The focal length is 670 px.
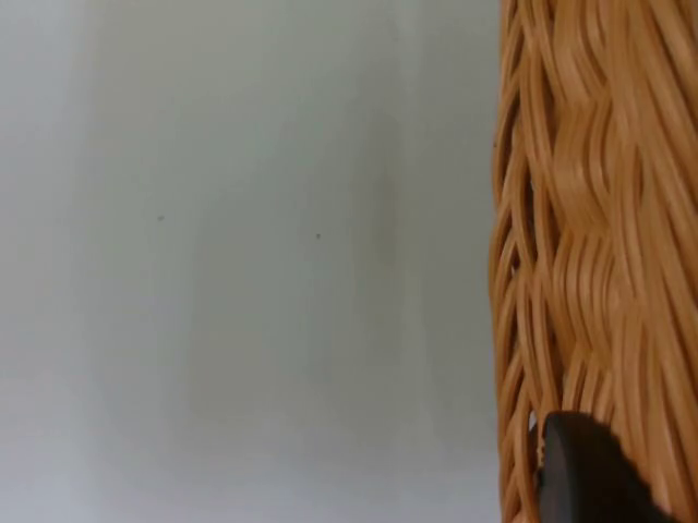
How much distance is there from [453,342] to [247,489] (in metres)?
0.095

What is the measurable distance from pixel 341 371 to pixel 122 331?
75 mm

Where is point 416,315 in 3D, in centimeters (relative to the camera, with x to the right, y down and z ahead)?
(2.4, 1.6, 25.3)

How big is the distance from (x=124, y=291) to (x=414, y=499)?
12.6 cm

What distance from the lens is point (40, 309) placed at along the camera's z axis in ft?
0.629

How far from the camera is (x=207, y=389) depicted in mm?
212

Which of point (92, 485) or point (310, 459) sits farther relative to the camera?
point (310, 459)

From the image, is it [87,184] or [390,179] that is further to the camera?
[390,179]

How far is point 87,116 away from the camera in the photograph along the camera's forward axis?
0.669 ft

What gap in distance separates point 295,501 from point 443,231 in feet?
0.376

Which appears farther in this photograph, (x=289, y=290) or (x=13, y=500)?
(x=289, y=290)

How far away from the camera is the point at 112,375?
0.199 m

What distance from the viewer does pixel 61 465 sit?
190 millimetres

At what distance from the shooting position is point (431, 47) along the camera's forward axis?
10.60 inches

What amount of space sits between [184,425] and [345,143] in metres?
0.113

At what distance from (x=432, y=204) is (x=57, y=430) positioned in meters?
0.153

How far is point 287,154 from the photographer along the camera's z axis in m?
0.234

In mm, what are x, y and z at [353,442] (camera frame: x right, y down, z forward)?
(0, 59, 235)

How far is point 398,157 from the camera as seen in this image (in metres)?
0.256

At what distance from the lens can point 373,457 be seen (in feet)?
0.781

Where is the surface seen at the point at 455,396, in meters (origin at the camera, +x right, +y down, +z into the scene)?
(0.039, 0.047, 0.257)
